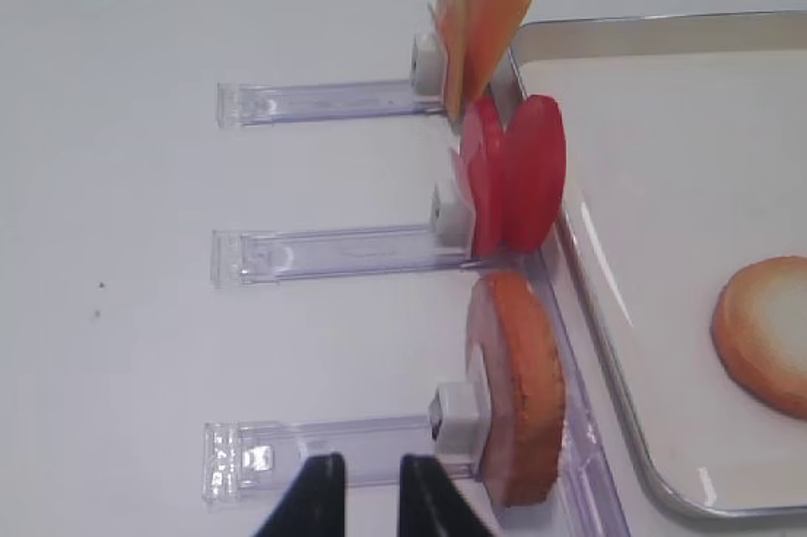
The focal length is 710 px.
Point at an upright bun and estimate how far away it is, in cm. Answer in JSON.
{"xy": [517, 385], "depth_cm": 25.5}
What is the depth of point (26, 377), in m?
0.355
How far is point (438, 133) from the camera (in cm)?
44.2
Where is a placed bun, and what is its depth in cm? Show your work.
Pixel: (782, 334)
Opposite edges: (770, 259), (770, 407)
Apparent span = 407 - 259 = 148 px
Physical span ≈ 7.4 cm
Distance from the camera = focal length · physical span / apparent span = 710 · 7.4 / 148 = 35.5 cm
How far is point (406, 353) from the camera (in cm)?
36.7
